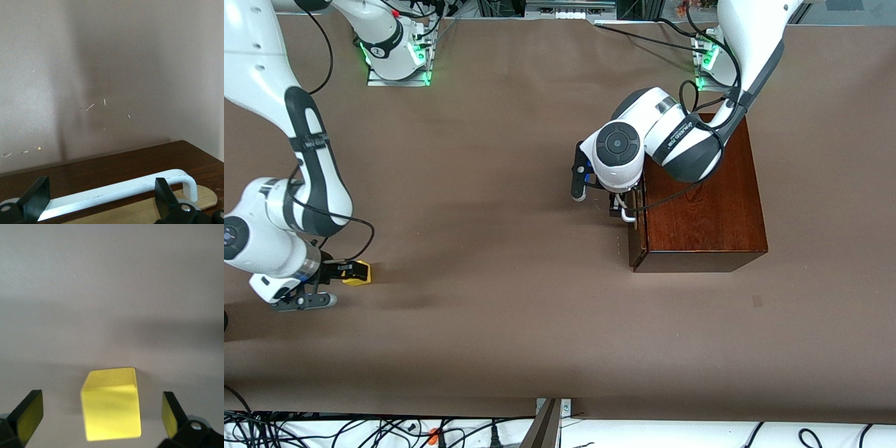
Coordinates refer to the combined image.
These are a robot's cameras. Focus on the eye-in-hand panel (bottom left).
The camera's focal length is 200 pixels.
Question: Is the gripper lined up with the yellow block at 110,411 to within 0.93 cm? (yes/no)
Answer: no

